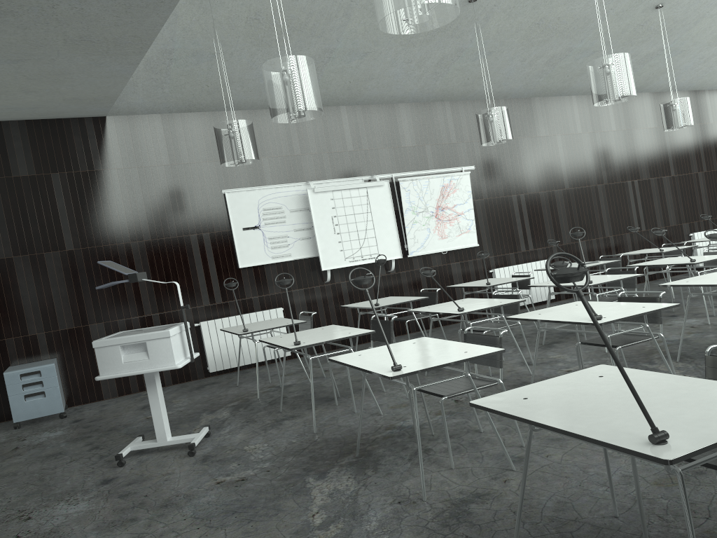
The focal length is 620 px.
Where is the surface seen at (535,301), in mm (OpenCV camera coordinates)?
(2736, 502, 9573)

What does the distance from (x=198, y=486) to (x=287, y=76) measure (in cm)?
268

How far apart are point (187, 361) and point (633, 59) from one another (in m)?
8.34

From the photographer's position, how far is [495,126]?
683 centimetres

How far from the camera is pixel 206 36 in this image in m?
6.43

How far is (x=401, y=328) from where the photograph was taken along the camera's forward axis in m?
8.71

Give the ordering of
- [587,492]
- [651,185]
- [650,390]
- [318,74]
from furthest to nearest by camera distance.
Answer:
[651,185] > [318,74] > [587,492] > [650,390]

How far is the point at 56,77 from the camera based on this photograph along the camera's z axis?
4.41 metres

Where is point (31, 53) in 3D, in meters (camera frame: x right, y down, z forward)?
(-1.88, -1.24, 3.57)

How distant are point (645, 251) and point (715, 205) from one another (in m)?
3.58

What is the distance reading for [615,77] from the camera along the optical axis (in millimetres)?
5293

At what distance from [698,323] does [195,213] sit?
5814 mm

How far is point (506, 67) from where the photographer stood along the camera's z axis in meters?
8.73

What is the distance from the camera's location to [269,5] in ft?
20.5

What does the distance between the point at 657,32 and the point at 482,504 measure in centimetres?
830

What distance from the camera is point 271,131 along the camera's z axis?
8.09 metres

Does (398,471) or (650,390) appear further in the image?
(398,471)

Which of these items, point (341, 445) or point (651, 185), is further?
point (651, 185)

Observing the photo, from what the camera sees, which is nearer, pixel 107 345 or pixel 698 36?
pixel 107 345

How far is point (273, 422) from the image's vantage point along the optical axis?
506cm

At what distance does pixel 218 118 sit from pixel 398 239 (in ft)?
9.27

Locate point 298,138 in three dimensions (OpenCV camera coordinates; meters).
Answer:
(-0.79, -1.73, 8.23)

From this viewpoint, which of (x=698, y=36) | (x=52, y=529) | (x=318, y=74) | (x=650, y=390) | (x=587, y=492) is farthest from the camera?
(x=698, y=36)
